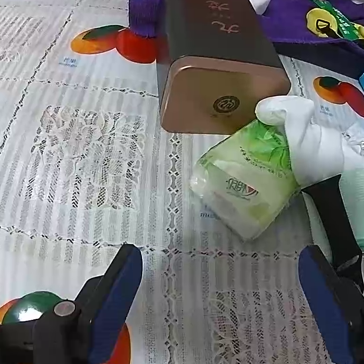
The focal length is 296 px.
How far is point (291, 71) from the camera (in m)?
0.294
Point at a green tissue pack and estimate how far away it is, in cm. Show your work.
Location: (244, 177)
Edge pixels: (220, 141), (284, 208)
Span in the image = sqrt((284 - 220)^2 + (208 - 141)^2) = 93 px
Physical span: about 5.6 cm
Distance from the camera = focal length * physical span / span in the image = 296 * 5.6 / 93 = 17.8 cm
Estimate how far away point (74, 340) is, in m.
0.063
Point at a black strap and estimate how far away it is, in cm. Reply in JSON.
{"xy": [336, 220], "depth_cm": 18.7}
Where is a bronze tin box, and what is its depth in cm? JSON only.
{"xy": [220, 57], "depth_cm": 17.1}
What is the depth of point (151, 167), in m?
0.189
